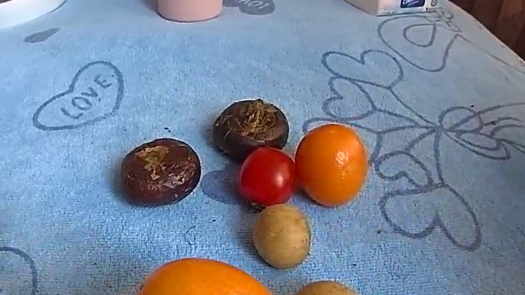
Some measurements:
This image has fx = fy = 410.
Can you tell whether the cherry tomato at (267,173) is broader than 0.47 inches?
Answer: yep
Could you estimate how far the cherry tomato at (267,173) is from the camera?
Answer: 7.5 inches
